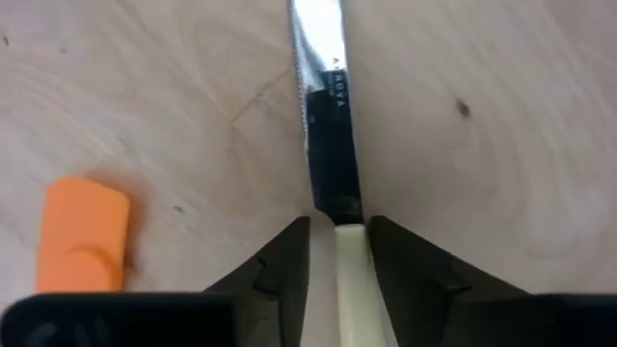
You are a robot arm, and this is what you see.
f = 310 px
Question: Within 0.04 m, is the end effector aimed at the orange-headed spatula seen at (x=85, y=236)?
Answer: nope

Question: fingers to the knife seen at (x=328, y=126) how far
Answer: 3.6 cm

